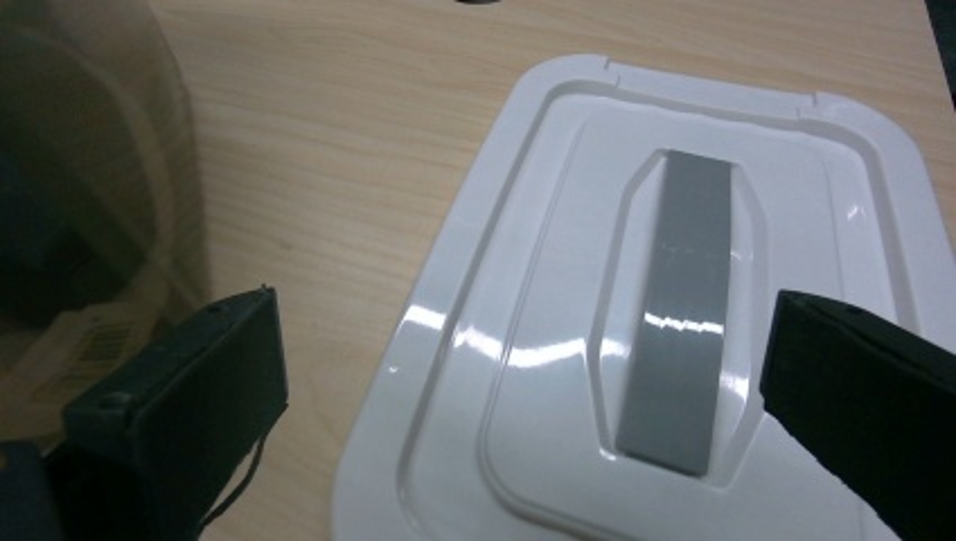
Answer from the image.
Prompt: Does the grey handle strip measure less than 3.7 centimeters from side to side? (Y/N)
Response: Y

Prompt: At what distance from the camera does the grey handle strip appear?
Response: Around 13.8 centimeters.

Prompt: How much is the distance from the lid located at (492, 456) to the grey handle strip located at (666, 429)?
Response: Just about 4.9 centimeters.

